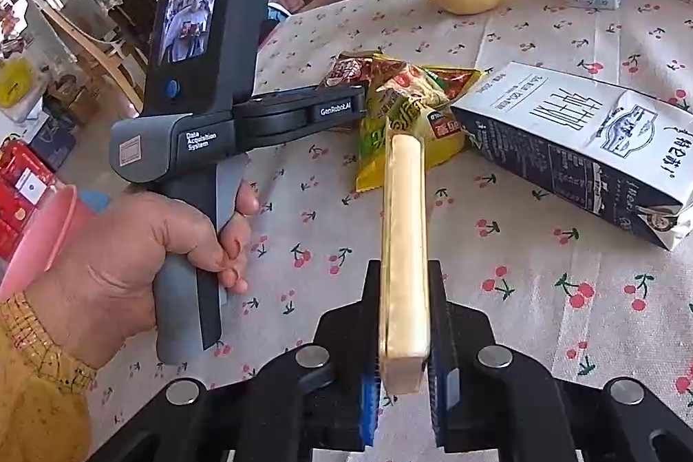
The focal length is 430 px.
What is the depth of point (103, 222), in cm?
16.0
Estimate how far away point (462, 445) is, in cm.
6.2
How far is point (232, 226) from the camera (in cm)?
21.8
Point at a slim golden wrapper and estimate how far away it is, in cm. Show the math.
Location: (404, 250)
Edge pixels: (381, 264), (429, 265)
Size in pixels = √((429 - 381)² + (265 - 264)²) = 48 px
Actual size ≈ 1.0 cm
Depth = focal length · actual size / size in pixels = 430 · 1.0 / 48 = 9.0 cm
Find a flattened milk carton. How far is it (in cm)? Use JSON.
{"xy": [594, 147], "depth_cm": 16.9}
